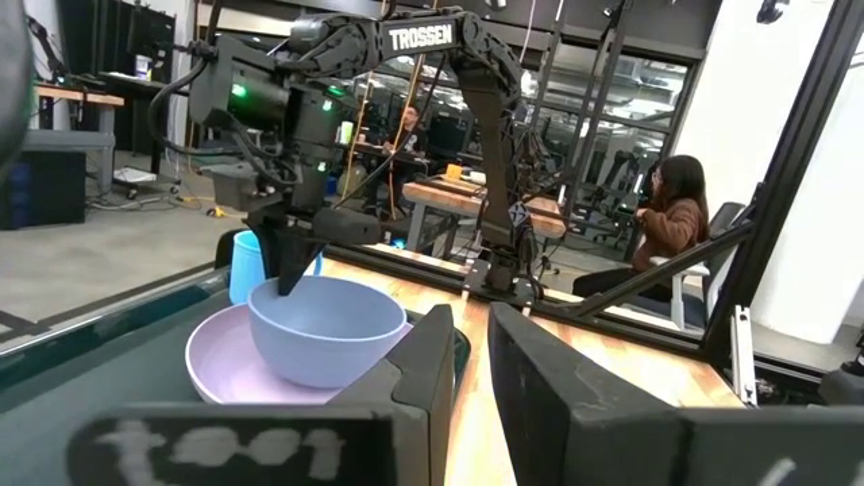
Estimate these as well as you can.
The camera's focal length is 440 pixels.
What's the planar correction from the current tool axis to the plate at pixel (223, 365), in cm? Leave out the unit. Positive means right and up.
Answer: [-20.8, -18.5]
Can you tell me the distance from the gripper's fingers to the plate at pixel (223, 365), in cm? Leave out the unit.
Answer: 37.1
